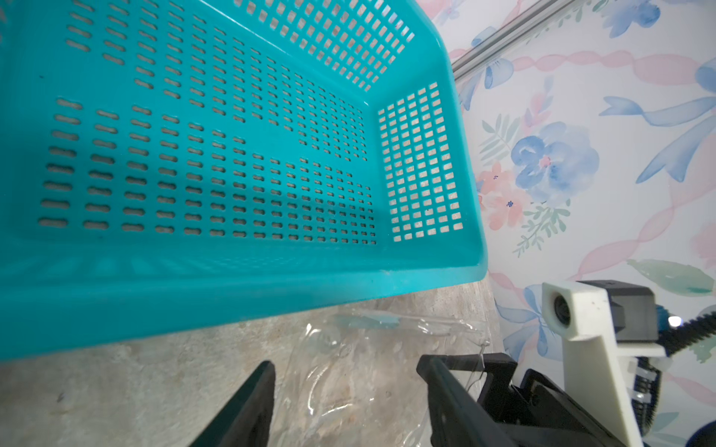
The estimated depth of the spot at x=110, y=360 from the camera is 13.2 cm.
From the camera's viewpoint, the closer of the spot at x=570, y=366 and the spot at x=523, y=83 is the spot at x=570, y=366.
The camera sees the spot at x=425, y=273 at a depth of 16.4 cm.
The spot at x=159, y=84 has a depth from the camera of 17.1 cm.
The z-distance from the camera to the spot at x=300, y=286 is 9.8 cm.
